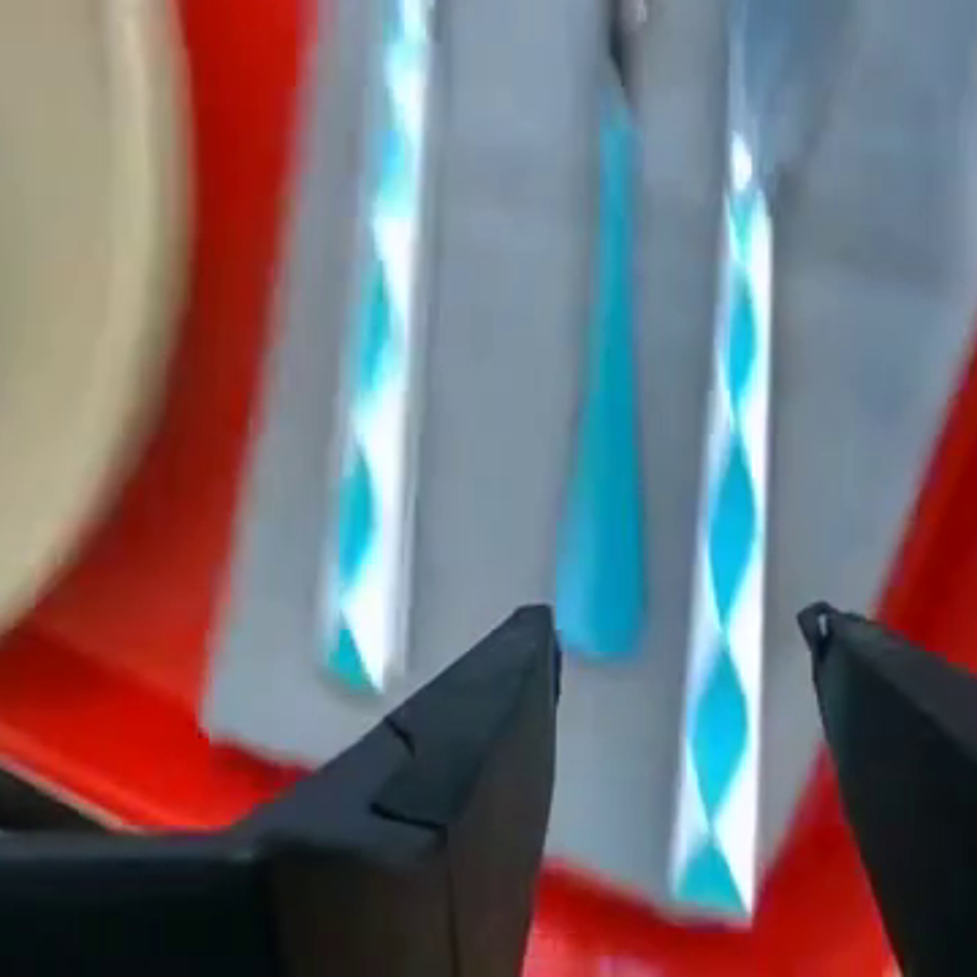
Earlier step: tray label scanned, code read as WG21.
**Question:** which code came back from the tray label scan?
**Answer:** WG21

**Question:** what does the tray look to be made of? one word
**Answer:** plastic

**Question:** how far do I still have to push forward to be even with the grey napkin at (872, 299)
(Unit: inches)
**Answer:** 1.8 inches

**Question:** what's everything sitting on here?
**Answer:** a red tray

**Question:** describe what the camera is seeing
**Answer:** Three utensils with blue or blue-and-white handles lie on a grey-white napkin in a red tray, with part of a cream dish at the left and black gripper fingers at the bottom.

